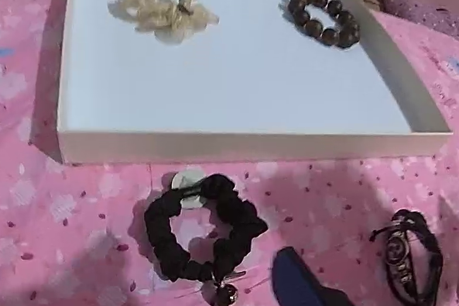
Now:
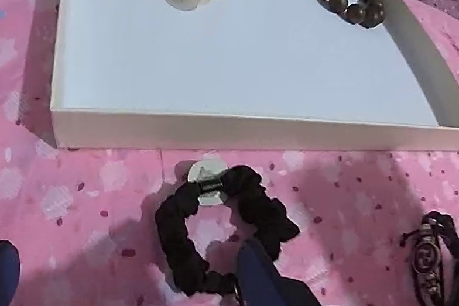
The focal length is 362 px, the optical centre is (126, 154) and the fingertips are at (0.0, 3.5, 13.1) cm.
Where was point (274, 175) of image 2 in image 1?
[249, 183]
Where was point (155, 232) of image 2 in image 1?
[145, 230]
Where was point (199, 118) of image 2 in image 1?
[180, 135]
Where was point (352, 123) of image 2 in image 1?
[324, 134]
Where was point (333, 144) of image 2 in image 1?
[305, 153]
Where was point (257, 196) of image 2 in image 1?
[229, 198]
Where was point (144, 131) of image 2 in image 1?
[135, 148]
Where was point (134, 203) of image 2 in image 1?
[127, 207]
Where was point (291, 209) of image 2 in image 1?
[263, 210]
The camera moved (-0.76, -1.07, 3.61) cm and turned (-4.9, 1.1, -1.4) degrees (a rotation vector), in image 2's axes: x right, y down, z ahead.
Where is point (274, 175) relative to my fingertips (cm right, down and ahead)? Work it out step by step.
Match in image 1: (249, 183)
Lens distortion: too large to triangulate
Depth ≈ 18.6 cm
Right of the camera ≈ 8.1 cm
Down from the camera ≈ 1.2 cm
From the fingertips = (right, down, depth) - fingertips = (8.1, 1.2, 18.6) - (0.0, 3.5, 13.1) = (8.1, -2.3, 5.5) cm
Between the fingers? no
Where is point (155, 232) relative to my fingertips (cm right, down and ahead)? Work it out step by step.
Match in image 1: (145, 230)
Lens distortion: small
With the camera's turn undone = (145, 230) rotated by (4.9, -1.1, 1.4) degrees = (136, 198)
Shift in y = 198 - 232 = -34 px
Pixels from centre = 198 - 154 = 44 px
Depth = (focal length · move down - pixels from centre · move ahead) / shift = (362 · (-1.07) - 44 · 3.61) / (-34) = (-387.34 - 158.84) / (-34) = -546.18 / (-34) = 16.1 cm
Right of the camera = (x - centre x) · depth / focal length = (155 - 126) · 16.1 / 362 = 1.3 cm
Down from the camera = (y - centre y) · depth / focal length = (232 - 154) · 16.1 / 362 = 3.5 cm
From the fingertips = (right, down, depth) - fingertips = (1.3, 3.5, 16.1) - (0.0, 3.5, 13.1) = (1.3, 0.0, 3.0) cm
Between the fingers? no
